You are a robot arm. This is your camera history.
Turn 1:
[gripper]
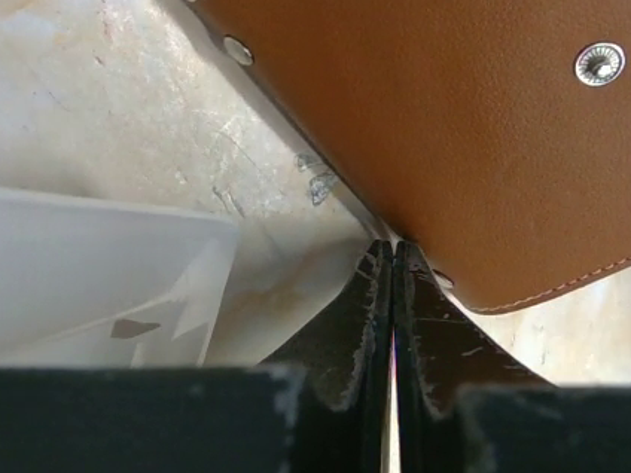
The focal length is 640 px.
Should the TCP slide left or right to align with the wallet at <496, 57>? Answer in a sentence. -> Relative to the gripper, the wallet at <496, 57> is on the right.
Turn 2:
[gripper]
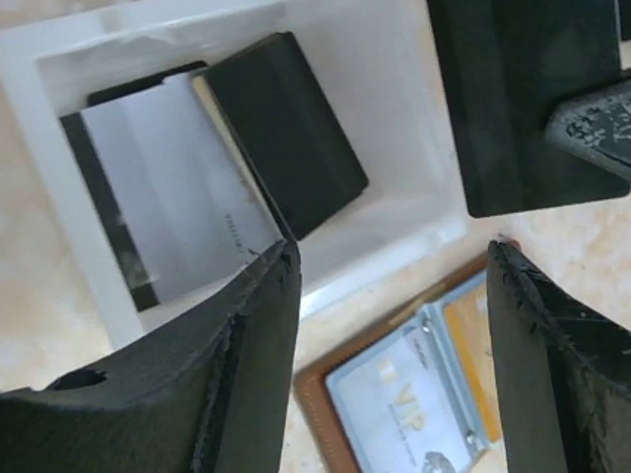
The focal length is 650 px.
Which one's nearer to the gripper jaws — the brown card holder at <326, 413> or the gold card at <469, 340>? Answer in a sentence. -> Weighing the brown card holder at <326, 413> against the gold card at <469, 340>, the one closer to the hand is the brown card holder.
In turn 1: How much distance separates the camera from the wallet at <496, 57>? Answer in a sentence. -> The photo places the wallet at <496, 57> at a depth of 11.4 cm.
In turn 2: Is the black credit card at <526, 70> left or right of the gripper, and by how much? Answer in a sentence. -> Taken left-right from the claw, the black credit card at <526, 70> is located 4.0 cm right.
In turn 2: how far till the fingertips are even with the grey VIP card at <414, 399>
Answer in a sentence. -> Ignoring sideways offset, the grey VIP card at <414, 399> is ahead of the fingertips along the gripper's axis by 4.6 cm.
